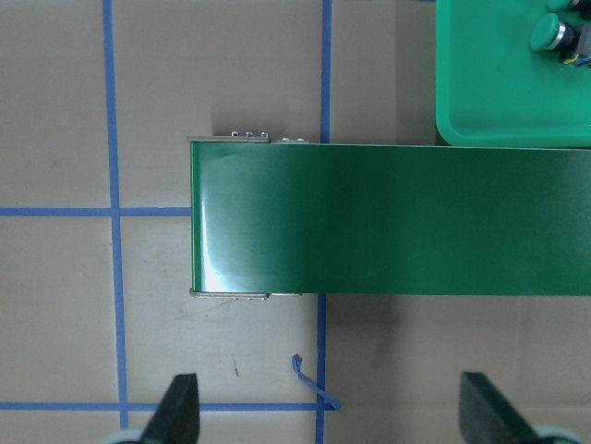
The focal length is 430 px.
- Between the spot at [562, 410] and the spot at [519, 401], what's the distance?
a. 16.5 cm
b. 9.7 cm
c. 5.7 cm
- c. 5.7 cm
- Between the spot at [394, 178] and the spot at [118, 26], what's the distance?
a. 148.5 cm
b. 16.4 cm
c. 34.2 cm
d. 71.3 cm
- c. 34.2 cm
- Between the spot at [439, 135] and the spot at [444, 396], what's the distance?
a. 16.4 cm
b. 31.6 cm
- b. 31.6 cm
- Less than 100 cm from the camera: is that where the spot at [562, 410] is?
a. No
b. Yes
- b. Yes
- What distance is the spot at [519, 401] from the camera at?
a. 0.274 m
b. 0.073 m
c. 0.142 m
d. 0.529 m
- d. 0.529 m
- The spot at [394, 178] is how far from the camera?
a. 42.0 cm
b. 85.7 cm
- a. 42.0 cm
